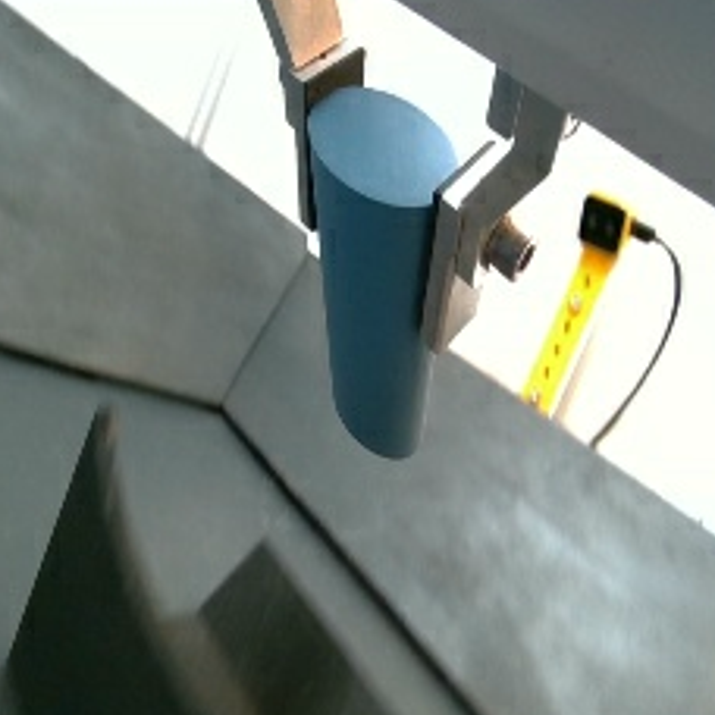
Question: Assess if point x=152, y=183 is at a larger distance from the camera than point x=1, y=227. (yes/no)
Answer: Yes

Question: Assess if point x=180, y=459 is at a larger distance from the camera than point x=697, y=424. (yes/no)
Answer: No

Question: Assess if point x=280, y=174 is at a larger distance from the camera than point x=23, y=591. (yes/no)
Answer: Yes

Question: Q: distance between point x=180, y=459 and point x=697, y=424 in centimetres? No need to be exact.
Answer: 45

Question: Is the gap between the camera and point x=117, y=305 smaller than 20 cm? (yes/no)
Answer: No

